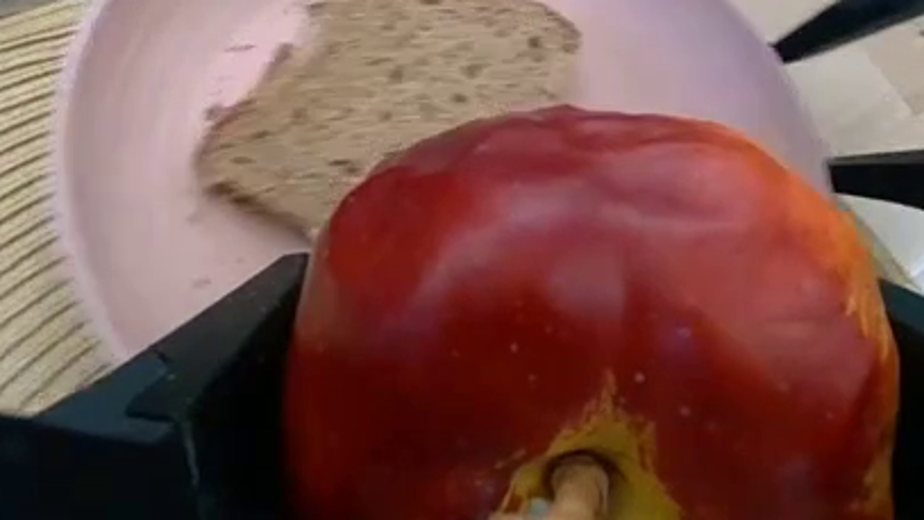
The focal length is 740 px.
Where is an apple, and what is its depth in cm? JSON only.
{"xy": [591, 353], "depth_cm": 7.0}
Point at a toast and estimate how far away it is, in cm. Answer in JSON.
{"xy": [387, 73], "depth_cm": 20.1}
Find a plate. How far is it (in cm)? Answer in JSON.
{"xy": [196, 255], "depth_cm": 16.4}
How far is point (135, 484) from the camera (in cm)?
6.5
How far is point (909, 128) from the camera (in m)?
0.303
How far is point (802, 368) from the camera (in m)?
0.070
